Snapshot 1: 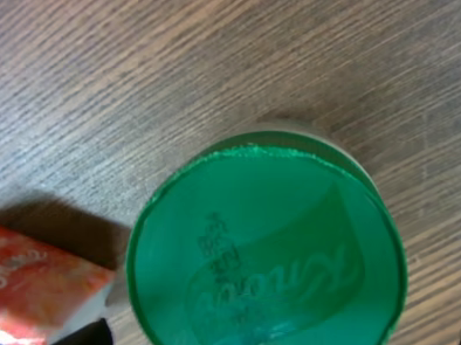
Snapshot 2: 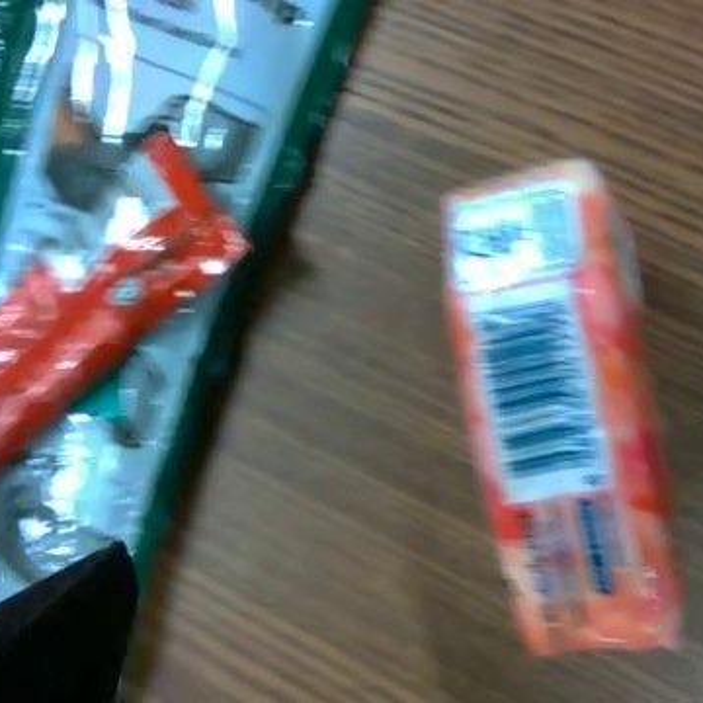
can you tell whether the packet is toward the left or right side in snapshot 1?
Left.
